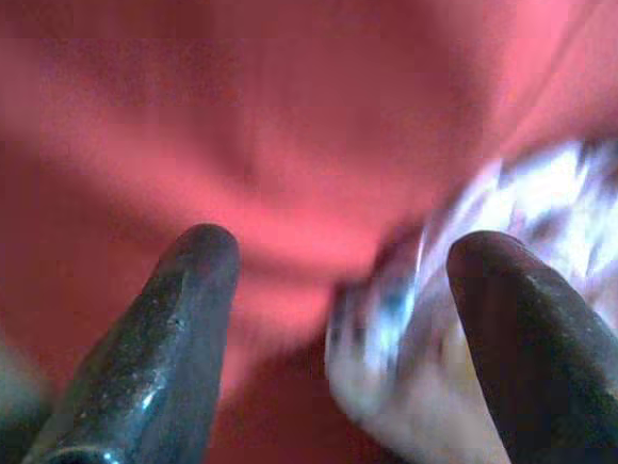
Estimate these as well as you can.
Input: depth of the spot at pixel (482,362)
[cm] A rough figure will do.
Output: roughly 9 centimeters
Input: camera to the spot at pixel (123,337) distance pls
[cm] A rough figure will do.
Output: roughly 6 centimeters
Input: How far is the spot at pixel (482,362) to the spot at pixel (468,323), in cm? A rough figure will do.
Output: roughly 1 centimeter
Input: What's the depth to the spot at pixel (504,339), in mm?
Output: roughly 76 millimeters
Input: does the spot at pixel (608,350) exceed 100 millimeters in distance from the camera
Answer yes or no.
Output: no
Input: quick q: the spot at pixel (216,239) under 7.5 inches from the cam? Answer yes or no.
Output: yes
